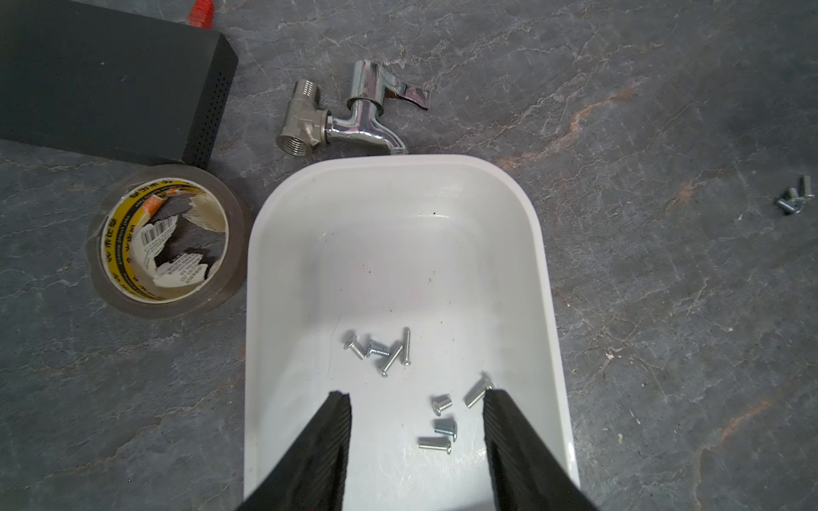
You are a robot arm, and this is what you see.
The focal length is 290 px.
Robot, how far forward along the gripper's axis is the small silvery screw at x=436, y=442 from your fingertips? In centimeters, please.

5.8 centimeters

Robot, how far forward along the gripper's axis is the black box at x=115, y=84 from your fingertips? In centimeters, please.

16.6 centimeters

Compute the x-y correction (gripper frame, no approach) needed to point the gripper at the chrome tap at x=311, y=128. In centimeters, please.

7.5 centimeters left, 6.6 centimeters up

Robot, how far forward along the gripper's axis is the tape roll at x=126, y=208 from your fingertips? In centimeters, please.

12.4 centimeters

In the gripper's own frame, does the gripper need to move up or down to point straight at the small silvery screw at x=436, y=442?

Down

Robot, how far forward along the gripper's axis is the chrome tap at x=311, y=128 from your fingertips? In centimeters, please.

16.3 centimeters

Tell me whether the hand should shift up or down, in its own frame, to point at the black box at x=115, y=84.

Up

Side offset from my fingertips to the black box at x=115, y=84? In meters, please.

0.210 meters left

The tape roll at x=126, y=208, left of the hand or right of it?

Left

